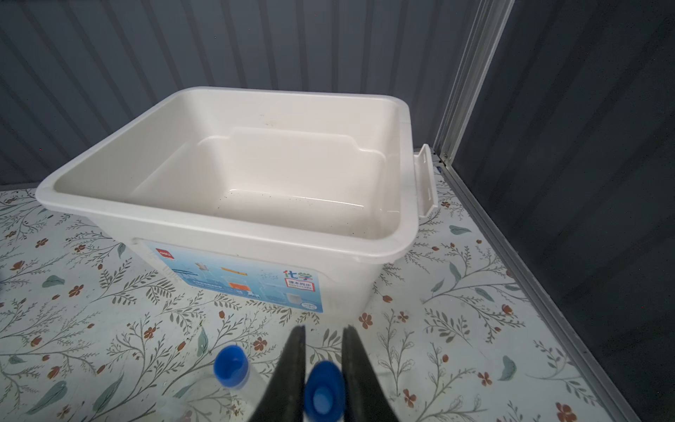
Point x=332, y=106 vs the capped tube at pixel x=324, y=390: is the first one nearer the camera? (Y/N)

N.

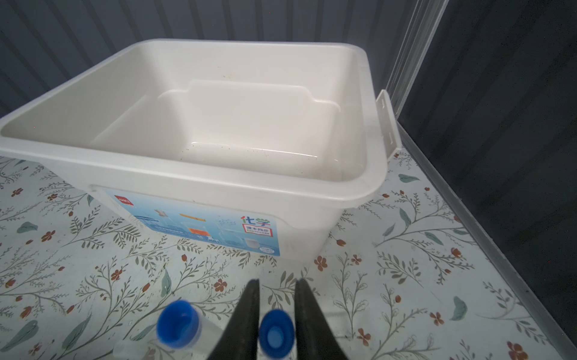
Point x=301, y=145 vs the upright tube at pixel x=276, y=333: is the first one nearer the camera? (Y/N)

N.

